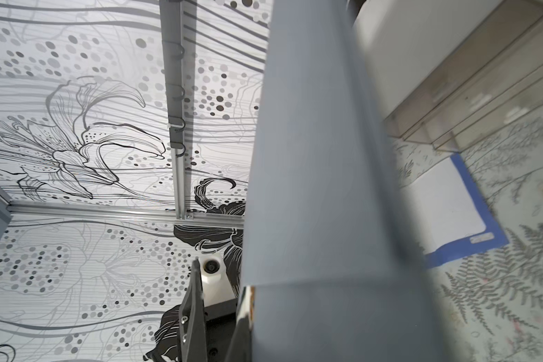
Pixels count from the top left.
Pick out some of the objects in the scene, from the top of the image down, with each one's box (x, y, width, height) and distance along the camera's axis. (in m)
- blue clipboard: [425, 154, 84, 115], 0.279 m
- white paper sheet: [402, 158, 84, 96], 0.341 m

